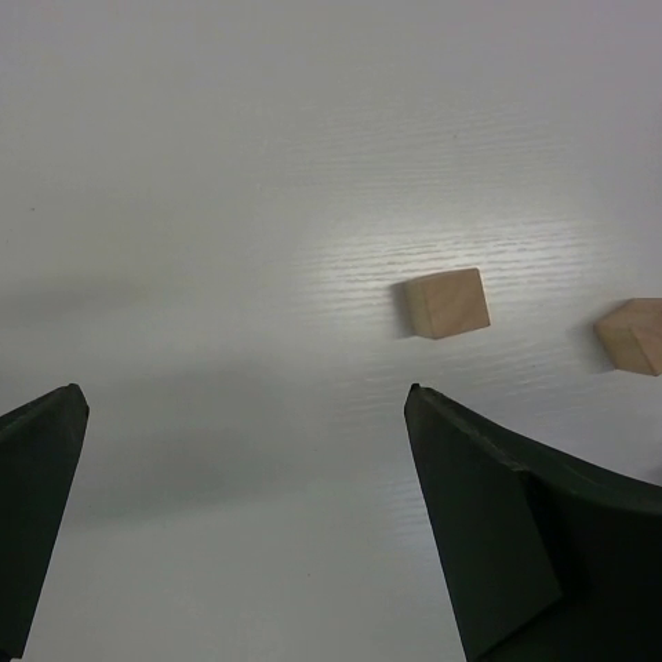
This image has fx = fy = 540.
Q1. Determine the left-right offset of the small light tan wooden cube at (x=650, y=334) from the fingertips. [cm]
A1. right 19.9 centimeters

Q2. How far does the TCP still need to travel forward to reach the level of the small light tan wooden cube at (x=650, y=334) in cm?
A2. 8.8 centimeters

